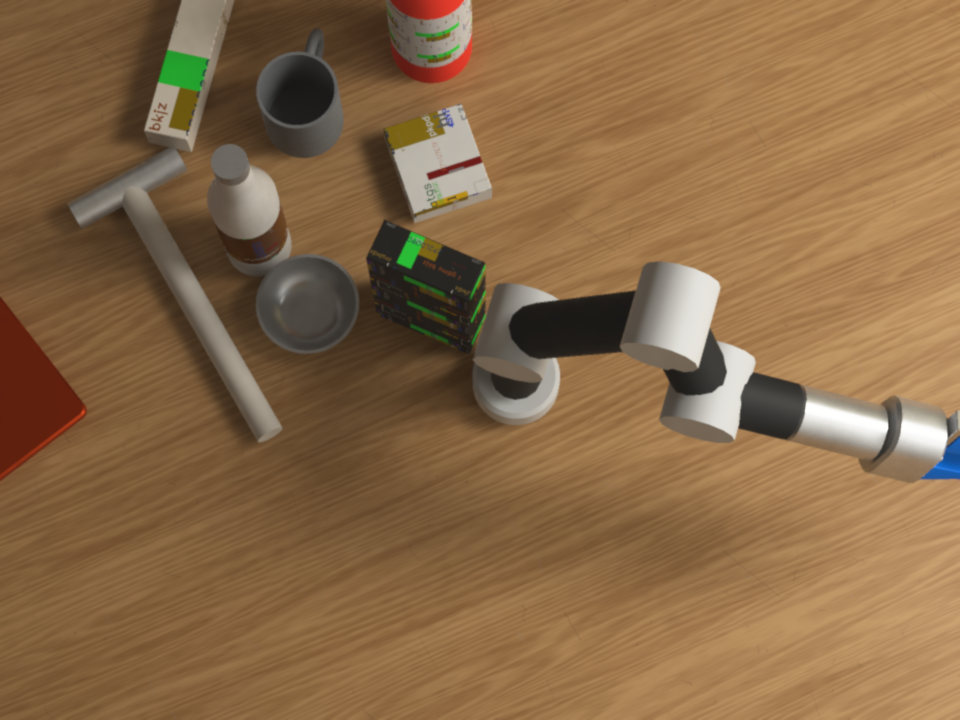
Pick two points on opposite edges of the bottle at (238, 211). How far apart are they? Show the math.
True size ≈ 5.9 cm
Edge pixels: (213, 220), (278, 199)
Size in pixels = √((278 − 213)² + (220 − 199)²) = 68 px
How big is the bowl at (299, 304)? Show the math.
True size ≈ 9.2 cm
Edge pixels: (256, 304), (358, 304)
Size in pixels = 358 − 256 = 102 px
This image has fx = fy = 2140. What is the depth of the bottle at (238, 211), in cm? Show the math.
Distance = focal length × true size / size in pixels = 2140 × 5.9 / 68 = 185.7 cm
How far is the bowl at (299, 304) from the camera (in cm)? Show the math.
Distance = focal length × true size / size in pixels = 2140 × 9.2 / 102 = 193.0 cm
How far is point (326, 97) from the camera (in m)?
1.988
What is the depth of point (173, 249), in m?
1.933
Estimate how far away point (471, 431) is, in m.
1.915
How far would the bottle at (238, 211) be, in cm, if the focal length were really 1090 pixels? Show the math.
Distance = focal length × true size / size in pixels = 1090 × 5.9 / 68 = 94.6 cm
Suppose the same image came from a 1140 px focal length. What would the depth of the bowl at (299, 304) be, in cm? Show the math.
Distance = focal length × true size / size in pixels = 1140 × 9.2 / 102 = 102.8 cm
